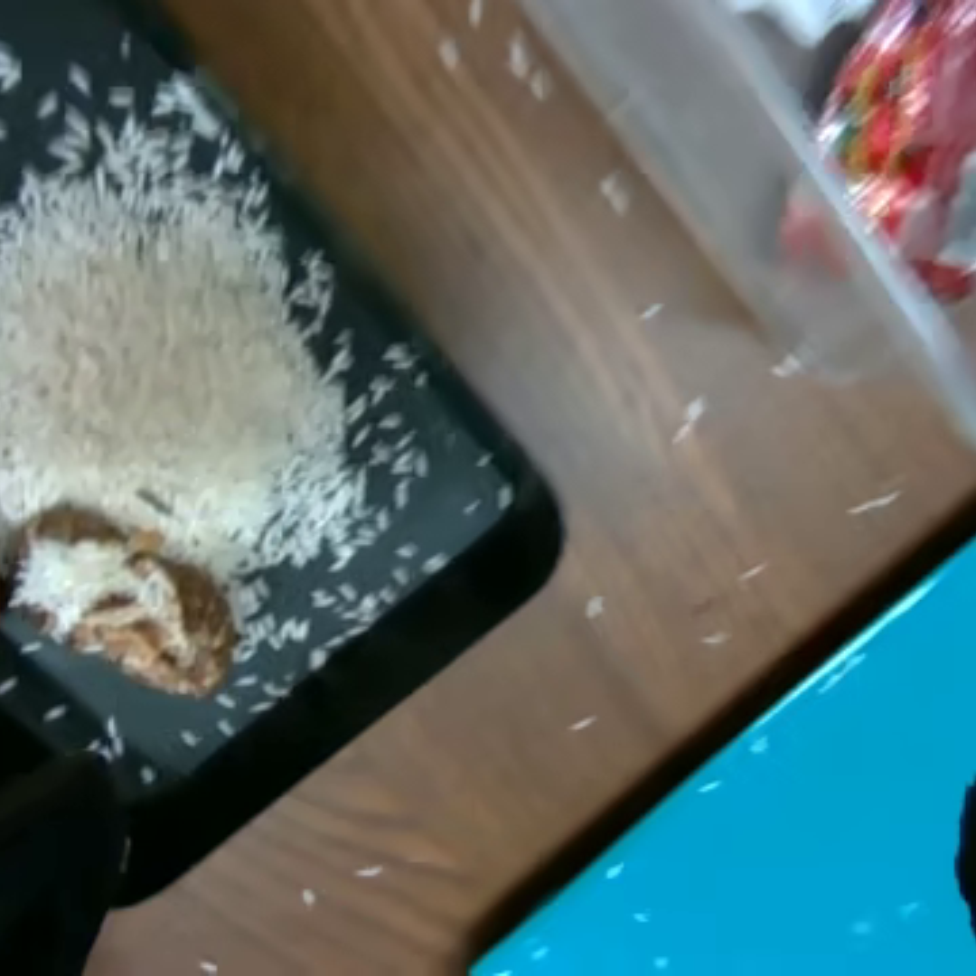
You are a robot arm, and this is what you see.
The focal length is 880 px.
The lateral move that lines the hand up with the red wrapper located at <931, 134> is 11 centimetres to the right.
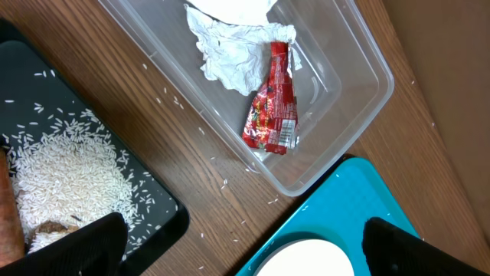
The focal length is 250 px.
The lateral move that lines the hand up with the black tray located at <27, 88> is 22 centimetres to the left.
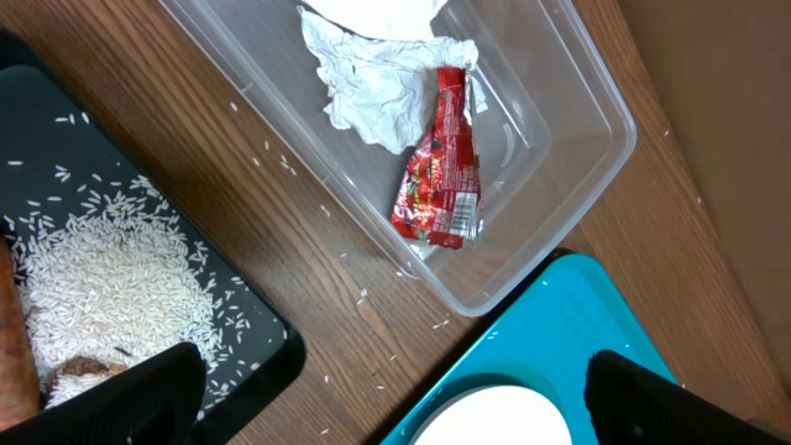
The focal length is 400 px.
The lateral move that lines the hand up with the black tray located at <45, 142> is 22 centimetres to the left.
